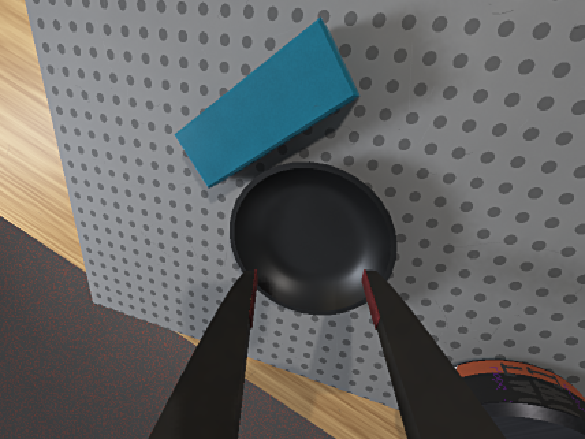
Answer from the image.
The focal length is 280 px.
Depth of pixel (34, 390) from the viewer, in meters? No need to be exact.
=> 1.94 m or so.
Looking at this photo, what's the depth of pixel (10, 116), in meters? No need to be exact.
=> Approximately 0.20 m.
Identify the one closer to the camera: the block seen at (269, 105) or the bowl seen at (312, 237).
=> The block is nearer the lens.
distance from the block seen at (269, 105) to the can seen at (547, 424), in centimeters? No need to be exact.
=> My estimate is 20 cm.
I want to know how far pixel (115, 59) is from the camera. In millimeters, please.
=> Looks like 162 mm.
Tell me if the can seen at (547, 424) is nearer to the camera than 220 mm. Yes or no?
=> Yes
